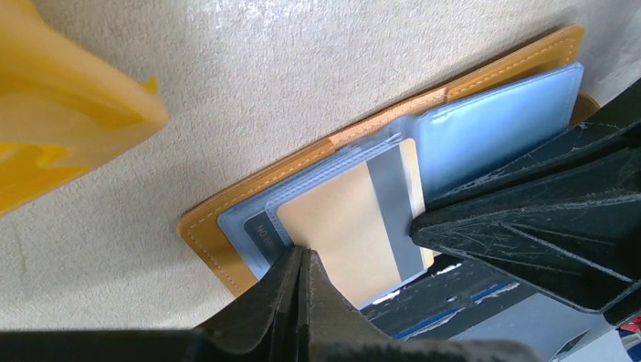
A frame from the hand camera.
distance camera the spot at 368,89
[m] 0.127 meters
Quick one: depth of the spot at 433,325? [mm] 279 millimeters
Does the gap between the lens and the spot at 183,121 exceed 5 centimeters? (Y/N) Y
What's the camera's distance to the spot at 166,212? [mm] 122 millimeters
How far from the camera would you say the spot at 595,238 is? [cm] 14.3 centimeters
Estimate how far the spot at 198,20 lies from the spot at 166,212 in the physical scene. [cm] 6.0 centimeters
